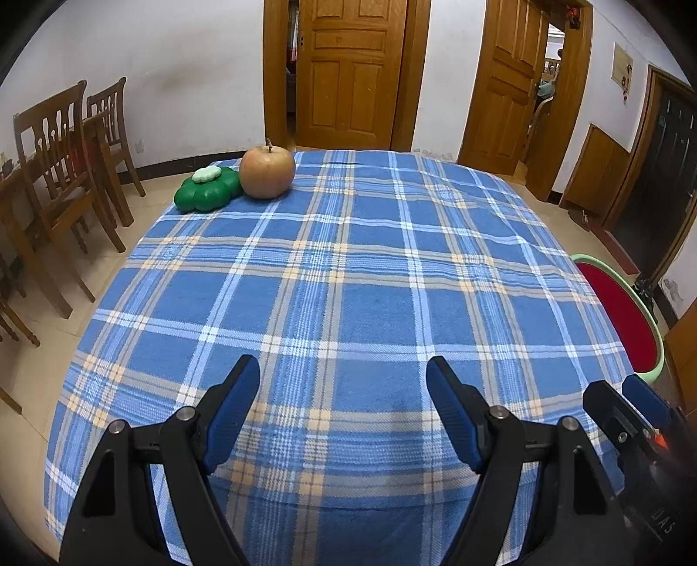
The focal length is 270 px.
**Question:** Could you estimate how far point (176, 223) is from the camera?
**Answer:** ~264 millimeters

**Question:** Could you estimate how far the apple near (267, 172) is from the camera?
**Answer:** ~266 millimeters

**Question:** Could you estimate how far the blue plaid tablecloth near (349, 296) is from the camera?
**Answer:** ~203 millimeters

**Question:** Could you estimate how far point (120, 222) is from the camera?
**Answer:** ~1216 millimeters

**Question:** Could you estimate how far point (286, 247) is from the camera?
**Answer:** ~240 millimeters

